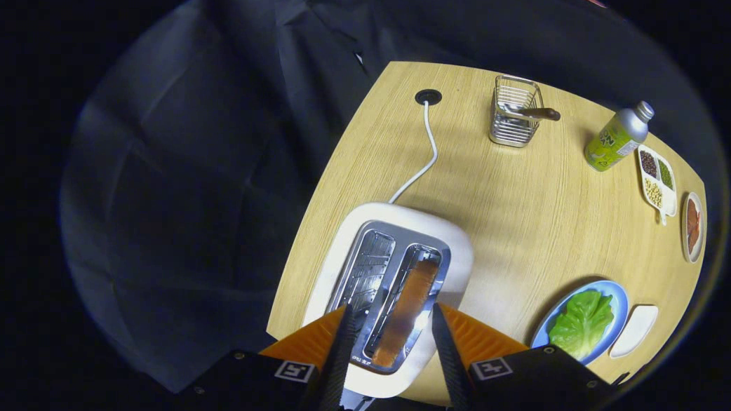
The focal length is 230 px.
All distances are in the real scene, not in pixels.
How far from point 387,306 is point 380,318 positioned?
1.5cm

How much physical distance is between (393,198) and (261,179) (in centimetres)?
44.4

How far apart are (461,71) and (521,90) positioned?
0.695 ft

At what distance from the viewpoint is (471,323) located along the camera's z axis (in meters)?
0.103

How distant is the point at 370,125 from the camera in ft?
1.491

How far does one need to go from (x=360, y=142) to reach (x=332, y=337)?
1.350 feet

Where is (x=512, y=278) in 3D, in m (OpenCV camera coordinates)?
(0.215, 0.123, 0.274)

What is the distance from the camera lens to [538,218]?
0.285 m

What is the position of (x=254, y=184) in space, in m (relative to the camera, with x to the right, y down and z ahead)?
(-0.324, -0.073, 0.612)

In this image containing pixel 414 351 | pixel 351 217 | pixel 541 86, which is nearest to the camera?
pixel 414 351

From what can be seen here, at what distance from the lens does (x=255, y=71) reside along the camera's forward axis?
1.656 feet

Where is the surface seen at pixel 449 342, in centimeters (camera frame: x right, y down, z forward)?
(4.0, 7.9, 9.1)

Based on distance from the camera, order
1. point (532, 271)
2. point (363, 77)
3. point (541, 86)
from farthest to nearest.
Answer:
point (363, 77) → point (541, 86) → point (532, 271)

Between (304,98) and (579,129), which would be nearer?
(579,129)

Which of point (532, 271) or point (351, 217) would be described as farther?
point (532, 271)

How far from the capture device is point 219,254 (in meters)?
0.524

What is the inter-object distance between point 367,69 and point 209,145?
608mm

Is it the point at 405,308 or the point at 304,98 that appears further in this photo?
the point at 304,98

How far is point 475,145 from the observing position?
360 millimetres

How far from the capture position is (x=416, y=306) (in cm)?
16.6

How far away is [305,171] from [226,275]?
0.470m

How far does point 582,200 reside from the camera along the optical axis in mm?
258

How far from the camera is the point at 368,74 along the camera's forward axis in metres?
0.735
